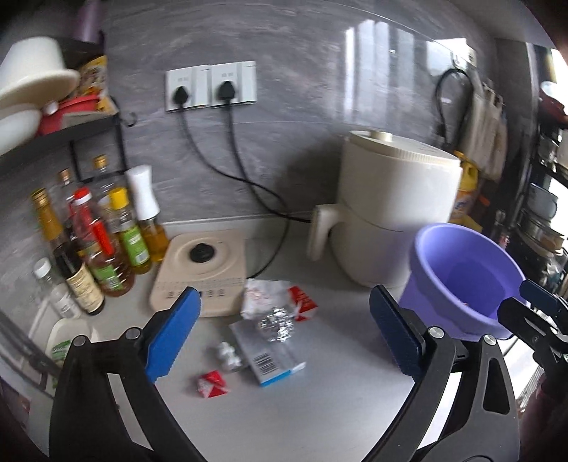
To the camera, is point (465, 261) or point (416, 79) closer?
point (465, 261)

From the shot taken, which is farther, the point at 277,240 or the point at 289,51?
the point at 277,240

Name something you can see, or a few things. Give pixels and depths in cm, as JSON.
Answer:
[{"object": "pale grey countertop", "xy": [284, 409], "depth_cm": 19.9}]

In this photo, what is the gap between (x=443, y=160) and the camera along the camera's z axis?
242mm

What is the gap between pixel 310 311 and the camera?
1.080ft

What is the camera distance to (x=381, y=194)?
284 millimetres

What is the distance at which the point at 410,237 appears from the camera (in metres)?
0.30

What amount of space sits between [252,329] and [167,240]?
0.29 meters

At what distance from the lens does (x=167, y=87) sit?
31.0 centimetres

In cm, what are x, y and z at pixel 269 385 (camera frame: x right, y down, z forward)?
(-1.8, 20.3, 22.8)

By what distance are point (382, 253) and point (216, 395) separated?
1.048 feet

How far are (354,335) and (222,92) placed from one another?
0.47m

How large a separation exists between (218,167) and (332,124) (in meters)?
0.26

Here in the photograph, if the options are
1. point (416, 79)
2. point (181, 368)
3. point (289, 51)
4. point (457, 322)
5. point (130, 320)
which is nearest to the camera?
point (457, 322)

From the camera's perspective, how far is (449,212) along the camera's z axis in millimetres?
308

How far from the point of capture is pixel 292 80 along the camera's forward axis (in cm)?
35.5

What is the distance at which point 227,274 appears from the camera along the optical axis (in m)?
0.37

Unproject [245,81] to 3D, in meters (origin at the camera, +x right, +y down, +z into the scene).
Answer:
(-0.070, -0.273, 0.336)
